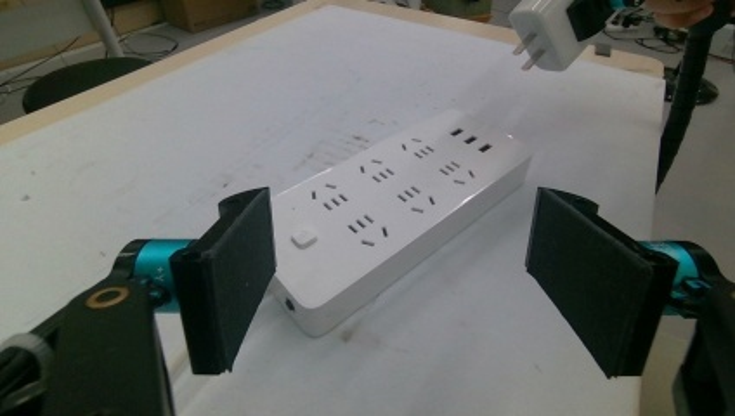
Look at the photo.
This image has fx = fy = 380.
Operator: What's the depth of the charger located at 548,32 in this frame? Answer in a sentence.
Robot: The photo places the charger located at 548,32 at a depth of 219 millimetres.
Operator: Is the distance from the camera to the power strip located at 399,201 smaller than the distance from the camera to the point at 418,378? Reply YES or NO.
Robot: NO
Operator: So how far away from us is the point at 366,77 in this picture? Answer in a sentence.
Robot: The depth of the point at 366,77 is 440 millimetres.
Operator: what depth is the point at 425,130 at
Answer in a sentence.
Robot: The point at 425,130 lies at roughly 305 millimetres from the camera.
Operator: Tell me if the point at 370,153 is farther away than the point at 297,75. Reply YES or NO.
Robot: NO
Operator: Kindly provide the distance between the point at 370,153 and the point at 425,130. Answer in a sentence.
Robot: The actual distance between the point at 370,153 and the point at 425,130 is close to 55 millimetres.
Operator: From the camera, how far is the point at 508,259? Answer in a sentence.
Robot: The point at 508,259 is at a depth of 251 millimetres.
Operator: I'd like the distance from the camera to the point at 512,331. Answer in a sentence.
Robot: The point at 512,331 has a depth from the camera of 213 millimetres.
